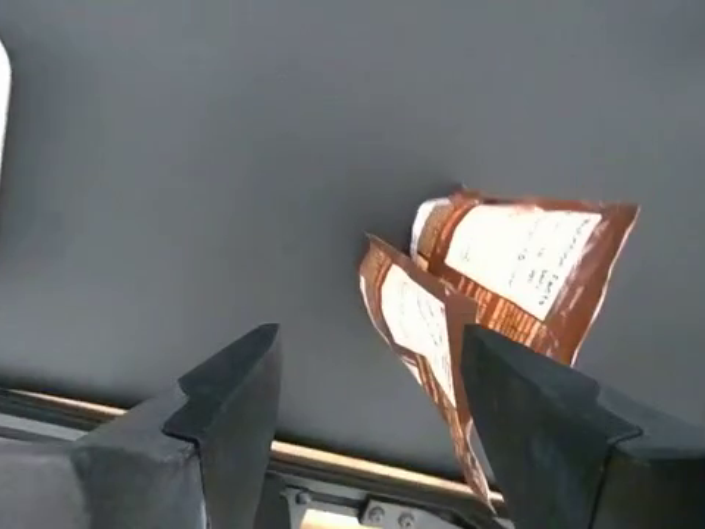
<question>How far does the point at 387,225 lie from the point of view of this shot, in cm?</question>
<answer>25.3 centimeters</answer>
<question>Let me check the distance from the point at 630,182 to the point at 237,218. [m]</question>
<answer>0.223 meters</answer>
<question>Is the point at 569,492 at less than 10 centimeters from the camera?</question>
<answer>yes</answer>
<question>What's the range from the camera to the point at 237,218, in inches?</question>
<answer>9.2 inches</answer>
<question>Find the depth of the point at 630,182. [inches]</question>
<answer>11.0 inches</answer>
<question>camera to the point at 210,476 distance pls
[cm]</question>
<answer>6.1 centimeters</answer>
